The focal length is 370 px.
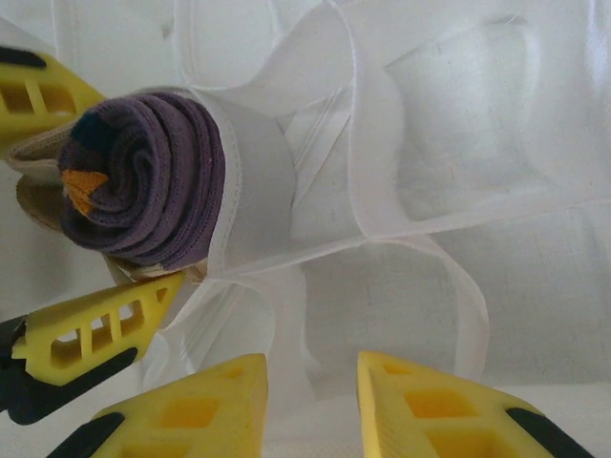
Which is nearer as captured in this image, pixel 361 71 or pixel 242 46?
pixel 361 71

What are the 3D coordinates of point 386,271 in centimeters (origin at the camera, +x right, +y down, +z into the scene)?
(3.9, 2.1, 18.6)

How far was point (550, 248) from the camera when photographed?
16.1cm

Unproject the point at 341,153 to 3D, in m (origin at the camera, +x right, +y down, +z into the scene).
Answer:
(0.017, -0.039, 0.194)

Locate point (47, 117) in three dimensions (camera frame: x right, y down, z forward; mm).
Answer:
(-86, -37, 122)

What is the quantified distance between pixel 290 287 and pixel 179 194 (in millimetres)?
96

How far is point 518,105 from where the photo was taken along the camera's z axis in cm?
16.5

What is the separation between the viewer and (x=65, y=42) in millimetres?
266

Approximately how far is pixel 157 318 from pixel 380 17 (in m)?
0.175

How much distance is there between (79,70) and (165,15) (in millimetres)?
79

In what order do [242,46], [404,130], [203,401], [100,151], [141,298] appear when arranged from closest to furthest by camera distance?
[203,401], [100,151], [141,298], [404,130], [242,46]

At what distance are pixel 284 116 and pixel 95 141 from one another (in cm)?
11.3

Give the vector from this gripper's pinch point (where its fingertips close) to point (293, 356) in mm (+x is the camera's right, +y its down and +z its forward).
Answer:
(-9, 34, 109)

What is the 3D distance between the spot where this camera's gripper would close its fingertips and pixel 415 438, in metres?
0.041

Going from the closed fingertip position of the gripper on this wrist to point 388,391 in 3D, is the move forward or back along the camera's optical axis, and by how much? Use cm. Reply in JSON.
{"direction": "back", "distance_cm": 2.3}

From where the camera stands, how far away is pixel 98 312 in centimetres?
12.3

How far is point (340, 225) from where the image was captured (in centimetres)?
19.4

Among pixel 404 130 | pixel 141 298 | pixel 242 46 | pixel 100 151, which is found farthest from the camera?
pixel 242 46

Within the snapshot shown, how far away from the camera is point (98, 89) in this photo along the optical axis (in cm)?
25.4

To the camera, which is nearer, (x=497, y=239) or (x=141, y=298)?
(x=141, y=298)

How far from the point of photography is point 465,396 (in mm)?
68

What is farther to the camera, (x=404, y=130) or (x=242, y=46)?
(x=242, y=46)

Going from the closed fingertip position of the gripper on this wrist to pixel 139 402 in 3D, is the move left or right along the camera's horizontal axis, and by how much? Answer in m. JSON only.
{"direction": "left", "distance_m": 0.032}

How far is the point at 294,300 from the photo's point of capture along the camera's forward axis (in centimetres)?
19.7

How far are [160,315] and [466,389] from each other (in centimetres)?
11.3

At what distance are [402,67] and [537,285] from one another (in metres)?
0.120

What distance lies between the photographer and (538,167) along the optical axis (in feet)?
0.533
